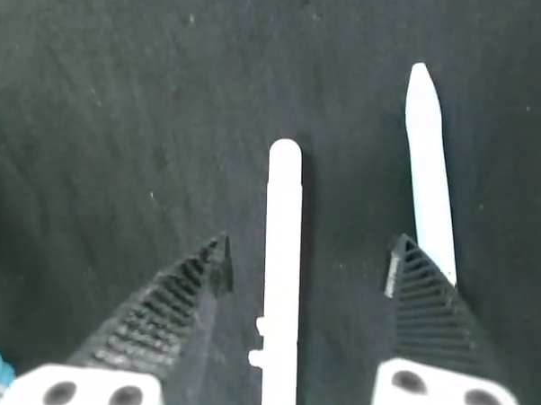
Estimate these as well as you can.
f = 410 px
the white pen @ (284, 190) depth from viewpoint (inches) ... 5.8
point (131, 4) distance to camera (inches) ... 6.1
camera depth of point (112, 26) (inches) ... 6.1
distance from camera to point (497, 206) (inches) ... 5.7
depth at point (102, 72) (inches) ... 6.2
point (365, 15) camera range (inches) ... 5.7
